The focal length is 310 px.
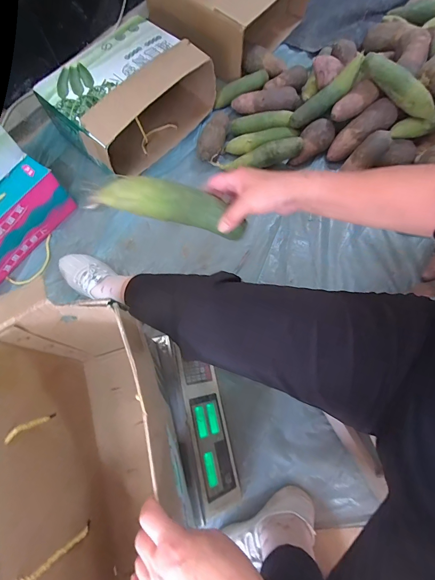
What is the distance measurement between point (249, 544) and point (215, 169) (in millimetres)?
828

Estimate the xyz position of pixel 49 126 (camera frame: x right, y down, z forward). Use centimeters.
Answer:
(-47.2, -46.0, 87.2)

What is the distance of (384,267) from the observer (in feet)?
2.52

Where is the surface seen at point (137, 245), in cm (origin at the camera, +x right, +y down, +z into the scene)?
(-20.5, -11.4, 79.6)

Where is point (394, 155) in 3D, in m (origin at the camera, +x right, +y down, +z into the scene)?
(0.453, -0.343, 0.796)

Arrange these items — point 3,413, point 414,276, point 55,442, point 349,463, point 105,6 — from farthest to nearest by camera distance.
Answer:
point 105,6, point 414,276, point 349,463, point 55,442, point 3,413

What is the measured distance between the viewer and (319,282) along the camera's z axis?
759mm

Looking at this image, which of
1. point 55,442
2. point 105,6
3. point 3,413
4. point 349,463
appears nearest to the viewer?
point 3,413

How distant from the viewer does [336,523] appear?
1.990 feet

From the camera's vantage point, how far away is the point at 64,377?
1.664ft

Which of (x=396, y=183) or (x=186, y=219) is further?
(x=186, y=219)

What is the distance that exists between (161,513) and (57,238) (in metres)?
0.69

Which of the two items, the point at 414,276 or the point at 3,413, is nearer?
the point at 3,413

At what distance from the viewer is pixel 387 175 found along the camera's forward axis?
35.2 cm

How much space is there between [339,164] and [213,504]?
2.801ft

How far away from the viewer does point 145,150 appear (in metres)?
0.86

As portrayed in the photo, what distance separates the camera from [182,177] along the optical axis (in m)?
0.84

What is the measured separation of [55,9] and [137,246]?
680mm

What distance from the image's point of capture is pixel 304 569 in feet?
1.42

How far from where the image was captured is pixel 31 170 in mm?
687

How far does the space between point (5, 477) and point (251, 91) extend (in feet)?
3.22

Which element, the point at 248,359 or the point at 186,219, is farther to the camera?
the point at 186,219

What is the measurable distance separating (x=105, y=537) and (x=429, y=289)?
2.500ft
